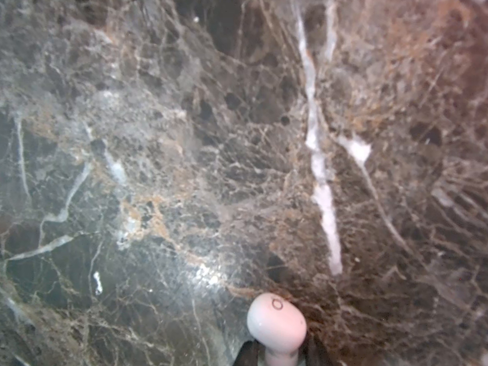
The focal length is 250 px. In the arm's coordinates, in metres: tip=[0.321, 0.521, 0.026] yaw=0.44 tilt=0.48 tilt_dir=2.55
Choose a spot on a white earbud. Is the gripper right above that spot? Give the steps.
White earbud: pixel (276, 323)
Going straight down, the gripper lands at: (277, 354)
Offset right in the image ≈ 0.001 m
Offset up in the image ≈ 0.013 m
Image right, in the arm's axes = (cos(yaw), sin(yaw)) = (cos(0.44), sin(0.44)) = (0.905, 0.426)
Image up, in the arm's axes = (-sin(yaw), cos(yaw)) = (-0.426, 0.905)
Move = offset right · image right + offset up · image up = 0.001 · (0.905, 0.426) + 0.013 · (-0.426, 0.905) = (-0.005, 0.012) m
New position = tip + move = (0.321, 0.521) + (-0.005, 0.012) = (0.316, 0.533) m
Distance to move = √((-0.005)² + 0.012²) = 0.013 m
Lined up (within 0.02 m)? 0.013 < 0.02, so yes
